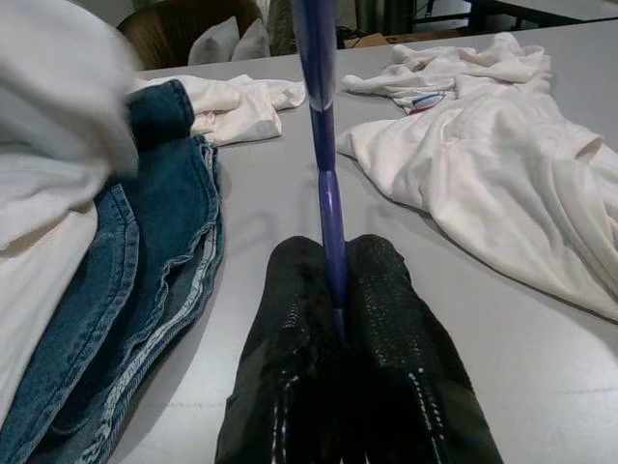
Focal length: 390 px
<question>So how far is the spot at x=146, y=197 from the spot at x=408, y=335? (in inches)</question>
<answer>10.3 inches.</answer>
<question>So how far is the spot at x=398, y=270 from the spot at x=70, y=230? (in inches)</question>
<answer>8.2 inches.</answer>
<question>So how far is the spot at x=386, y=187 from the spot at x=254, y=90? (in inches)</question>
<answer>10.4 inches.</answer>
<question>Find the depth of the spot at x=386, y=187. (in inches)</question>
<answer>11.3 inches.</answer>
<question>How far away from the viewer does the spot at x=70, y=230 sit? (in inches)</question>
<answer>8.7 inches.</answer>
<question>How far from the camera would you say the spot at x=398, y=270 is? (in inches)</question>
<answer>3.0 inches.</answer>
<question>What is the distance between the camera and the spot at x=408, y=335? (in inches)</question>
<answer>2.4 inches.</answer>
